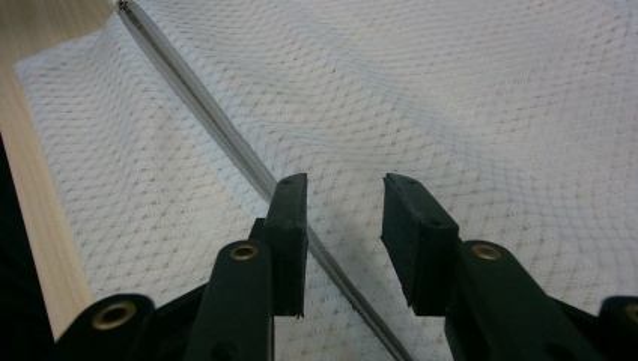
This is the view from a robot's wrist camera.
**How far off is the surface at (280, 220) from whoever took this picture?**
about 7.5 cm

**I'd like the distance from the camera to the surface at (334, 316).**
about 12.5 cm

**Seen from the camera, which is farther off, the surface at (297, 328) or the surface at (36, 260)?**
the surface at (36, 260)

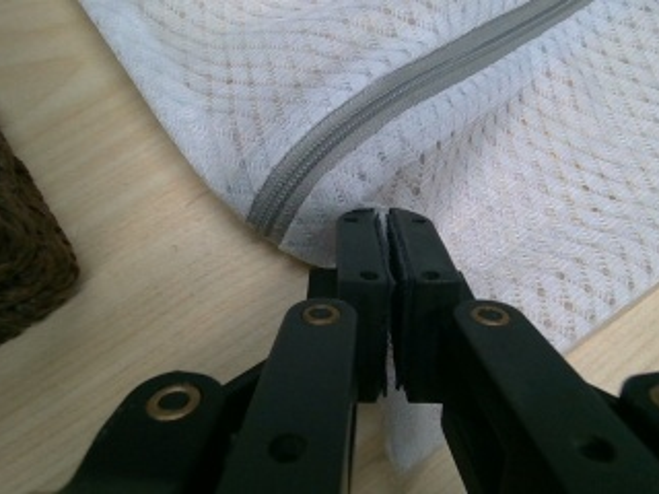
**How far off is the surface at (579, 260) from whoever took this picture?**
about 11.4 cm

**I'd like the distance from the camera to the surface at (627, 239).**
about 11.7 cm

**Seen from the camera, which is farther off, the surface at (318, 215) or the surface at (649, 112)?**
the surface at (649, 112)

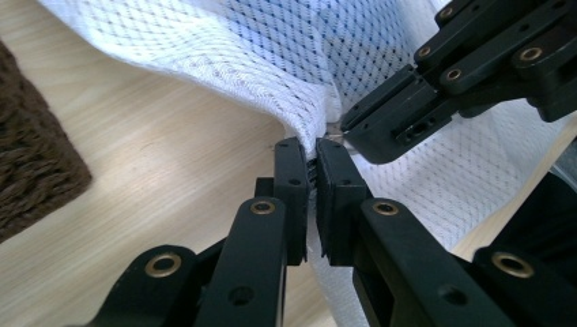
**How far off is the surface at (229, 138) from whoever took this picture?**
about 18.8 cm

**I'd like the distance from the camera to the surface at (400, 164).**
about 19.2 cm

**Seen from the camera, which is farther off, the surface at (11, 109) or the surface at (153, 132)?**
the surface at (153, 132)

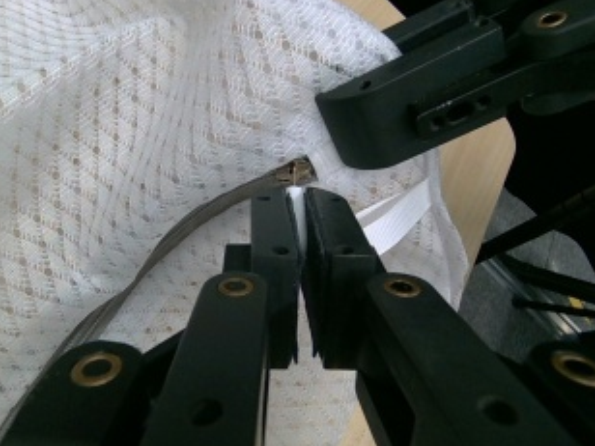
**How far off is the surface at (263, 259) from whoever took this picture?**
about 8.1 cm

**I'd like the distance from the camera to the surface at (375, 163).**
about 10.8 cm

**Seen from the camera, which is farther off, the surface at (188, 292) or the surface at (389, 321)?**
the surface at (188, 292)

